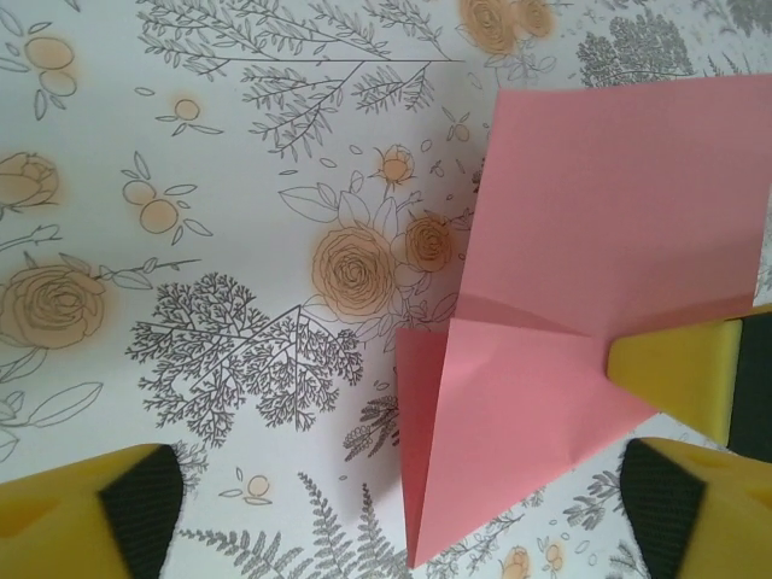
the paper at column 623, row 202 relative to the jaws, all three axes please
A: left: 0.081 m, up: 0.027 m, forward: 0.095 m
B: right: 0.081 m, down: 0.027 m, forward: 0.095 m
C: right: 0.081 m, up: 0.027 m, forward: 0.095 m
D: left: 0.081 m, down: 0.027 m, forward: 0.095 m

C

